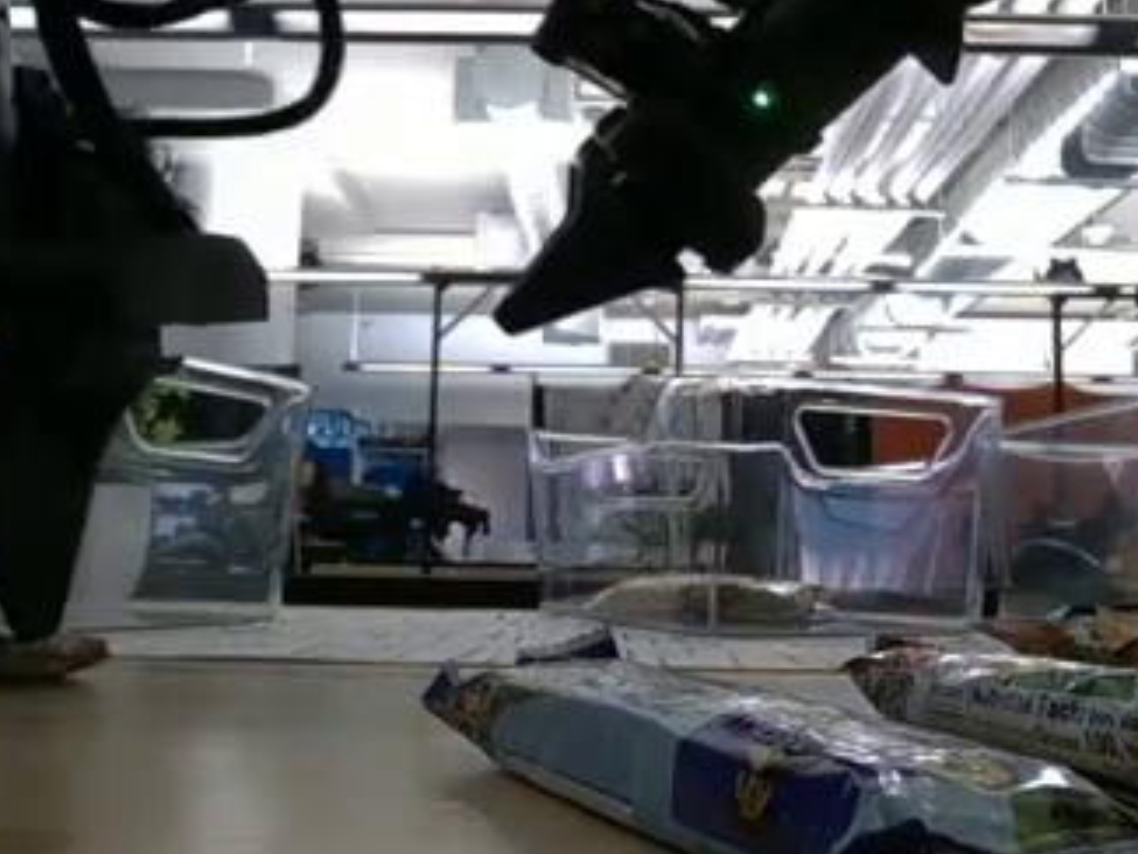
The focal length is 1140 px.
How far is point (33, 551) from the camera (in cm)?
28.1
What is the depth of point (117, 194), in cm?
32.1
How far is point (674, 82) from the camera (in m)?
0.437
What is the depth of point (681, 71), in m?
0.437
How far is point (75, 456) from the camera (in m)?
0.287
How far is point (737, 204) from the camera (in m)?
0.386
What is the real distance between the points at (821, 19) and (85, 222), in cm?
30.2
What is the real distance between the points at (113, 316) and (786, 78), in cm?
29.1
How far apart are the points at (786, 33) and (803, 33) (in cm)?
0.7
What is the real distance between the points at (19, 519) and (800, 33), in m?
0.323
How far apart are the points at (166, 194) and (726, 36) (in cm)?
21.9
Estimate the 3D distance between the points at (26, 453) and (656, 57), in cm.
26.5
